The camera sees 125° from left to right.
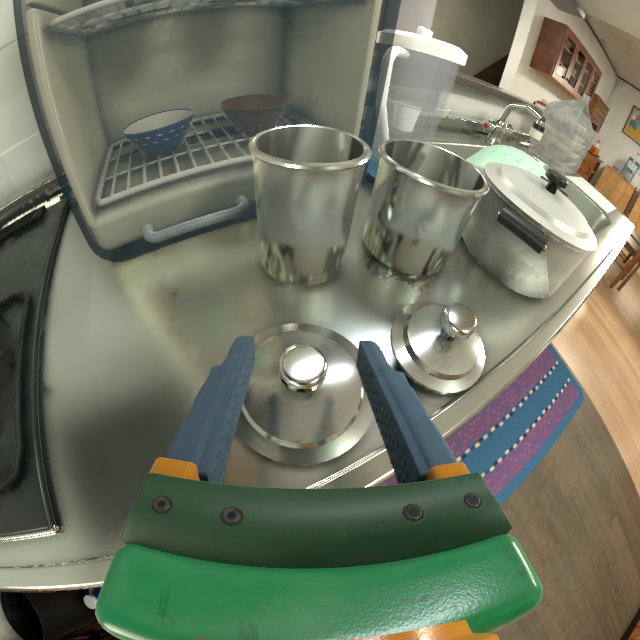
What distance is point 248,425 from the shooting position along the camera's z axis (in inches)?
7.52

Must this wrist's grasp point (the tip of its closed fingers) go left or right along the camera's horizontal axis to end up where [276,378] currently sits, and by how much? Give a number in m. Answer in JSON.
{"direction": "left", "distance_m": 0.023}

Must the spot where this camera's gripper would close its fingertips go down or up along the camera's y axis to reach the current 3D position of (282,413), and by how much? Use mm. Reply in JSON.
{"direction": "down", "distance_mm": 45}

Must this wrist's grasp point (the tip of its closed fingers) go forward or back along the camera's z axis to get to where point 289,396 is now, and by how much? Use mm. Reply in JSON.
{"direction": "forward", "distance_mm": 27}

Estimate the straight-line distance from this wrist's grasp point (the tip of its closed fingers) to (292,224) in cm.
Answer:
10.4

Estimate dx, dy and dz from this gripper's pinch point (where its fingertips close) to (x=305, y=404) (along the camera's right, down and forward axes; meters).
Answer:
(-0.002, 0.039, 0.025)

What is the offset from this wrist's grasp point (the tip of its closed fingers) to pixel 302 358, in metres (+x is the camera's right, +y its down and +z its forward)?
(-0.003, 0.006, 0.014)

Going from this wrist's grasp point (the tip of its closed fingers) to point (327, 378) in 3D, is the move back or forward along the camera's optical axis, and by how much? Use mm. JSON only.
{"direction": "forward", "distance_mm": 38}

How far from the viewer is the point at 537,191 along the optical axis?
253mm

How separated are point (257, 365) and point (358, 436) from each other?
8.9 centimetres

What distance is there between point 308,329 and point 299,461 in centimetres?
10.7

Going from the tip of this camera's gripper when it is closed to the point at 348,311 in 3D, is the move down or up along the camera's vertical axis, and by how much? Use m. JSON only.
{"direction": "up", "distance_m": 0.026}

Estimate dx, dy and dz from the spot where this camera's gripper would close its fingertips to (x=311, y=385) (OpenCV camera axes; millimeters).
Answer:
(3, 21, 7)

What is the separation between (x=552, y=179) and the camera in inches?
9.49

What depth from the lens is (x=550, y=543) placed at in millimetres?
727

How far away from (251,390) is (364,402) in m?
0.083

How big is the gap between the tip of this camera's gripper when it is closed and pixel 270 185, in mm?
121

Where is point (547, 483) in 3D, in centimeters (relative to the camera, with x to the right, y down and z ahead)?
(103.7, 74.5, 89.8)

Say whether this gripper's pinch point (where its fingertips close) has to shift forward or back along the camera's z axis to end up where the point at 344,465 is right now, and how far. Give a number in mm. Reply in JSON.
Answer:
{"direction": "forward", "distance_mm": 24}

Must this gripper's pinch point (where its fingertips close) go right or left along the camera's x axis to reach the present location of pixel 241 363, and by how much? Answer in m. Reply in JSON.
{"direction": "left", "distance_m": 0.028}
